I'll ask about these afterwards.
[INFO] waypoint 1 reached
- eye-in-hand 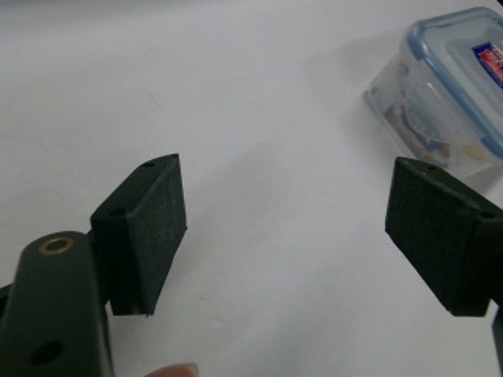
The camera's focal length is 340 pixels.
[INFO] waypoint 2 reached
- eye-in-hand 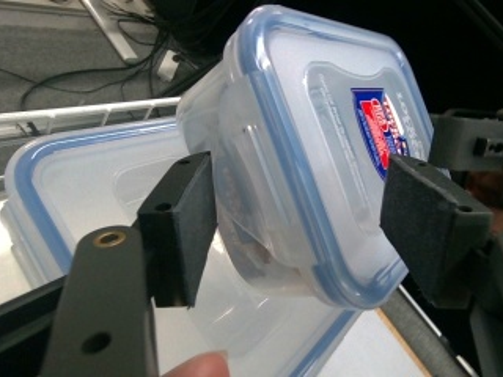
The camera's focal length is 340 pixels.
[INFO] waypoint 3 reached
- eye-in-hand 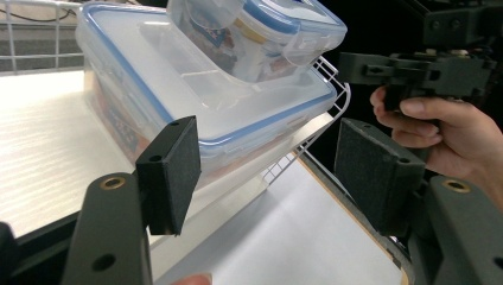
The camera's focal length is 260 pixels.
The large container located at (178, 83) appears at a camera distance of 143 millimeters.
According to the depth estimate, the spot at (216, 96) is 152 millimeters from the camera.
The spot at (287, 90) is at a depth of 201 millimeters.
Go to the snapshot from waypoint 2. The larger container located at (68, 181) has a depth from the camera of 120 millimeters.
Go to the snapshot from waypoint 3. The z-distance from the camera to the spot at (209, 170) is 143 millimeters.
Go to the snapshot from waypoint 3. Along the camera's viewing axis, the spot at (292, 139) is 285 millimeters out.
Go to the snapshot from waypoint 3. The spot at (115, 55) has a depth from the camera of 133 millimeters.
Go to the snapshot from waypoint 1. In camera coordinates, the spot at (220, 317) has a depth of 127 millimeters.
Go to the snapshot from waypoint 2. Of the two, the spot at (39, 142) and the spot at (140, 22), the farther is the spot at (140, 22).
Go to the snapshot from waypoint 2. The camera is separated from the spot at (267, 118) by 96 millimeters.
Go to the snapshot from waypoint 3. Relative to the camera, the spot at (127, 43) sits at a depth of 144 millimeters.
